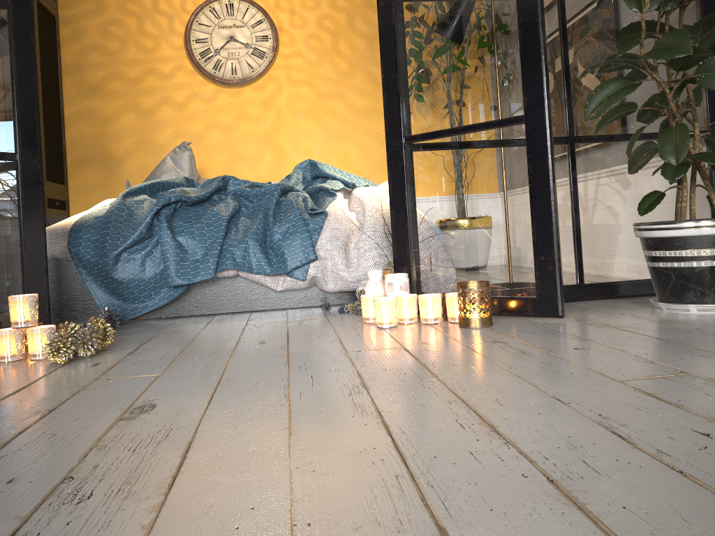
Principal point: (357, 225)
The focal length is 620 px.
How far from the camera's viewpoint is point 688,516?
0.64 meters

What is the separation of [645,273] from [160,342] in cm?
186

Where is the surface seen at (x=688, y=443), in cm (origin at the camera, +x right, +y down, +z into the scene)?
(45, 30, 84)

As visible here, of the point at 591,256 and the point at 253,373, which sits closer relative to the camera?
the point at 253,373

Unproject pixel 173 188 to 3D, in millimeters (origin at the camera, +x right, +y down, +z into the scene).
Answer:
(-930, -187, 3123)

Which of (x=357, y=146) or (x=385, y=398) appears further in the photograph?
(x=357, y=146)

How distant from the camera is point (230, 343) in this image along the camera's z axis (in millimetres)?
1945

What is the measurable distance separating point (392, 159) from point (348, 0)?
3.14 metres

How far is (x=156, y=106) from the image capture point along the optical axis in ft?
15.9

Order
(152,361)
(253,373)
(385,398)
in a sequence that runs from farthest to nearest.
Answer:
(152,361), (253,373), (385,398)

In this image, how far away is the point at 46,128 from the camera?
4374 millimetres

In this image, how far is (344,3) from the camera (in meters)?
5.04

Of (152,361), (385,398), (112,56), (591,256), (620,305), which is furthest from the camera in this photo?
(112,56)

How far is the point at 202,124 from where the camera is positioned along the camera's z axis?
16.0 feet

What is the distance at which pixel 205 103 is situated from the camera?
4.90 metres

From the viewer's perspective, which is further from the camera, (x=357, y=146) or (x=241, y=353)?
(x=357, y=146)

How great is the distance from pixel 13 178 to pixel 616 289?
227cm

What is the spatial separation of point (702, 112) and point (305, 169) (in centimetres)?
187

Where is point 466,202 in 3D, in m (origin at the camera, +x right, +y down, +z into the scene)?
(0.38, -0.08, 2.17)

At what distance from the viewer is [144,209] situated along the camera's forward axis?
2783 millimetres

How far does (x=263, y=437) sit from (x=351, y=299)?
6.04 ft

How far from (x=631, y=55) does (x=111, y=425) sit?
215 cm

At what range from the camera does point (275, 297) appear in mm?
2785
